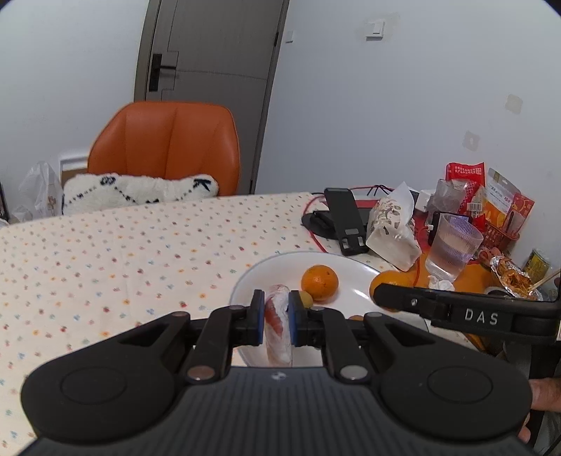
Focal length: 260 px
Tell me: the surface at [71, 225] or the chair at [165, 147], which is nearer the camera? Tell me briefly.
It's the surface at [71, 225].

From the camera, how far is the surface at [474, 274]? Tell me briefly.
Somewhere near 42.4 centimeters.

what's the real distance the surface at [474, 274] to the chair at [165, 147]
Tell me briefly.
Looks like 86.3 centimeters.

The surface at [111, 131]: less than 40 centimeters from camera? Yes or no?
no

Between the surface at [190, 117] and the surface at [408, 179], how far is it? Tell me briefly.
~76.8 centimeters

